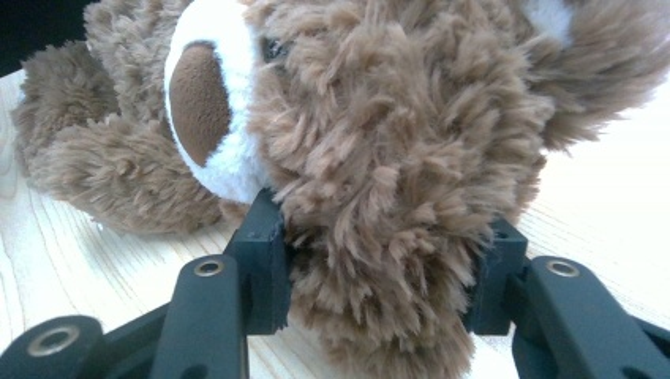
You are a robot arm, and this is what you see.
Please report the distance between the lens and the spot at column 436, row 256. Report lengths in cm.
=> approximately 7.1 centimeters
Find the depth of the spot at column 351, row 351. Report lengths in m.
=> approximately 0.081 meters
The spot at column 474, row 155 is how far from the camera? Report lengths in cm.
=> approximately 6.9 centimeters
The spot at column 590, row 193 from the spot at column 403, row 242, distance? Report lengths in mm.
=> approximately 129 millimeters
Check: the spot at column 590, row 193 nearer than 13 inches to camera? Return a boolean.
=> true
